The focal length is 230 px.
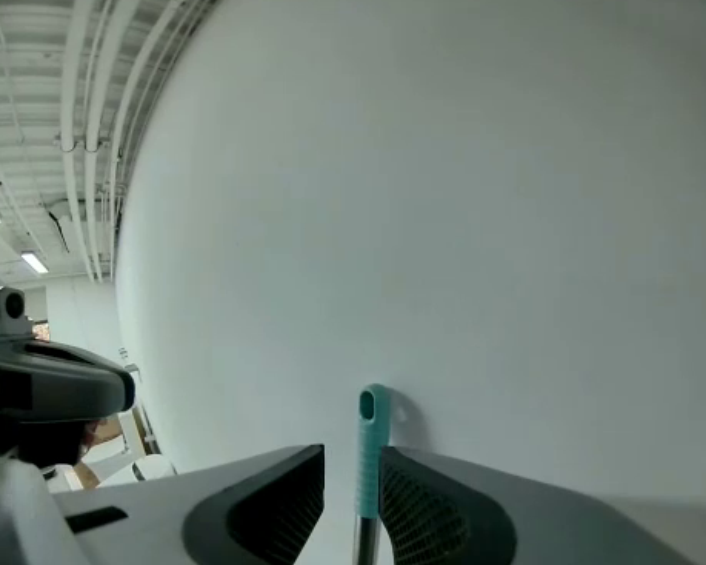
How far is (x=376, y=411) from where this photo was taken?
13.5 centimetres

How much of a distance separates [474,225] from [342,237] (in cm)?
9.1

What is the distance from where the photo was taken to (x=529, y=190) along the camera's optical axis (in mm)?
104

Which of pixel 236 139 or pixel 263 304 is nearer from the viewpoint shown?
pixel 263 304

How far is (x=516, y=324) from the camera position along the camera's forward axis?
0.349 ft

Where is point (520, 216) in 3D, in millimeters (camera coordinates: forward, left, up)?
(107, -87, 38)

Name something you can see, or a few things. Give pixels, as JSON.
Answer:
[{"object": "handle", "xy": [369, 513]}]

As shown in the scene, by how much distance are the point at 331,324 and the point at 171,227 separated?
501mm

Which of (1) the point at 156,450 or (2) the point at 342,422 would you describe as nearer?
(2) the point at 342,422

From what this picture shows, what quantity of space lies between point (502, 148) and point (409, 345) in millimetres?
129

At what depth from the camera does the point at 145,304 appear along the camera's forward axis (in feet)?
2.235

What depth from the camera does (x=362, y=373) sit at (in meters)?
0.161

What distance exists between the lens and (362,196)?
0.165m

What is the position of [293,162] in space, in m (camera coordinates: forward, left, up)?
(0.209, 0.055, 0.114)

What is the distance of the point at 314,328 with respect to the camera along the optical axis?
0.189m

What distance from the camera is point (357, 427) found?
0.530 feet

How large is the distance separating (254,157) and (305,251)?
0.148 metres

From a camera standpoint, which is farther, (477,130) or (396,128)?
(396,128)
